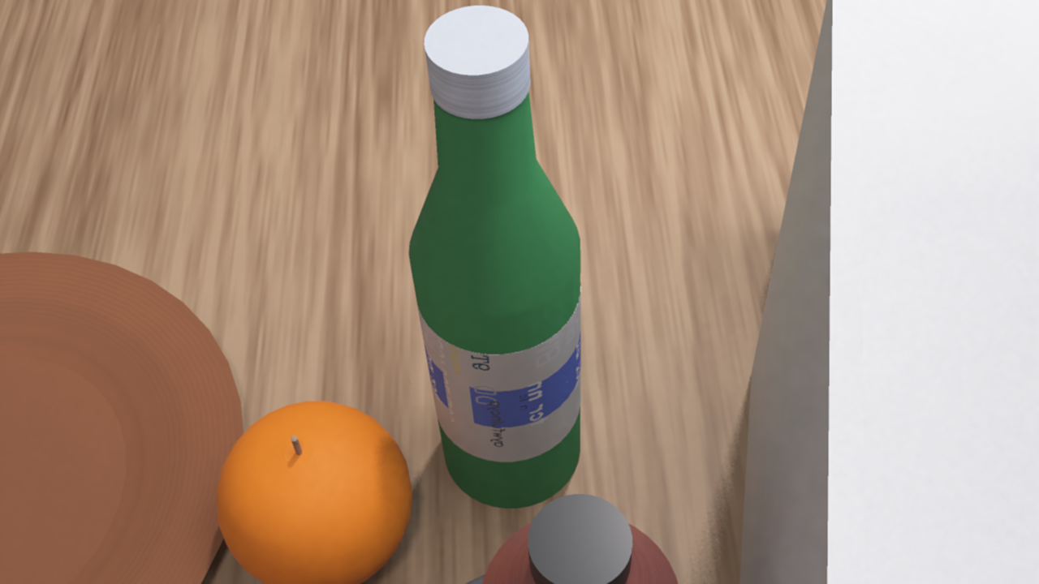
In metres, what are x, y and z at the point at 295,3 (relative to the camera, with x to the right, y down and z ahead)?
(-0.134, -0.173, 0.721)

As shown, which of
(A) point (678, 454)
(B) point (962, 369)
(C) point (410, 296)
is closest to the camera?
(B) point (962, 369)

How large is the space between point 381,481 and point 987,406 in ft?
0.80

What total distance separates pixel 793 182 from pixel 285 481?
215 millimetres

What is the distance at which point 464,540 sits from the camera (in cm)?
50.3

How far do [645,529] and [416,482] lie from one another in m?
0.10

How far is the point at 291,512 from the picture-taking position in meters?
0.44

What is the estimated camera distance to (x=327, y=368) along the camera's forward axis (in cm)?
55.9

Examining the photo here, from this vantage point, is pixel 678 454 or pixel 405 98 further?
pixel 405 98

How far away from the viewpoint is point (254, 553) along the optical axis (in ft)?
1.47

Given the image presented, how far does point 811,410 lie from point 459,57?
0.14m

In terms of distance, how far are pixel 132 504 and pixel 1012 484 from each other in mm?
373

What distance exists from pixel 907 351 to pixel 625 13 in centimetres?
45.6

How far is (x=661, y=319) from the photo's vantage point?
56.8 centimetres

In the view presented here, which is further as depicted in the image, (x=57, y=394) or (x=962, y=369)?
(x=57, y=394)

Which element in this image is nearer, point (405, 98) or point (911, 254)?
point (911, 254)

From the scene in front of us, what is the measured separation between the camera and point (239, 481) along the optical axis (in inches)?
17.78

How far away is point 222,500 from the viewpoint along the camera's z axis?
0.46 meters

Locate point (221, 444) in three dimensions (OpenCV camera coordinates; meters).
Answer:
(-0.129, 0.066, 0.520)

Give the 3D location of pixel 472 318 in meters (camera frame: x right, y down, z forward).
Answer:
(-0.016, 0.009, 0.405)

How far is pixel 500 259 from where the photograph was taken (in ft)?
1.28

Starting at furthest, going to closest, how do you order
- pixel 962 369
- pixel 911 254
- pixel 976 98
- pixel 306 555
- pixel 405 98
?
pixel 405 98
pixel 306 555
pixel 976 98
pixel 911 254
pixel 962 369

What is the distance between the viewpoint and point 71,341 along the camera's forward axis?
0.56 m
